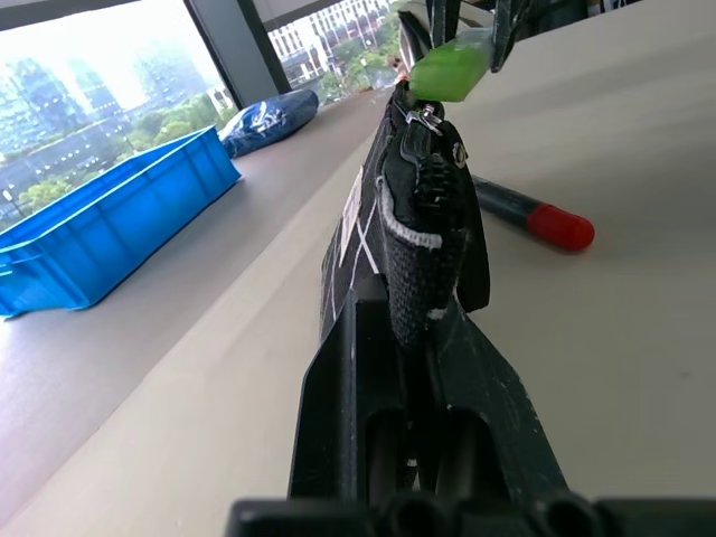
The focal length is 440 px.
Say the depth of the point at x=17, y=225.
Answer:
Roughly 52.8 centimeters from the viewpoint.
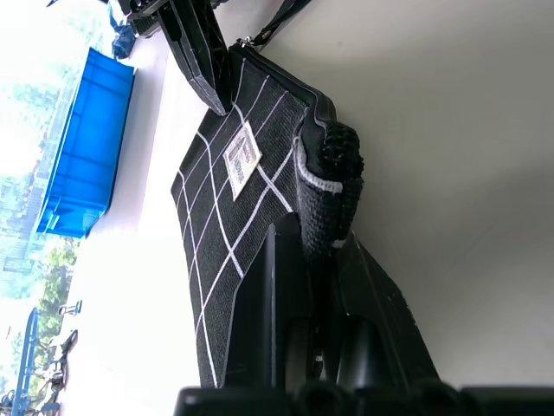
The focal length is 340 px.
Say the depth of the point at x=350, y=164.
Answer:
Roughly 6.2 centimeters from the viewpoint.
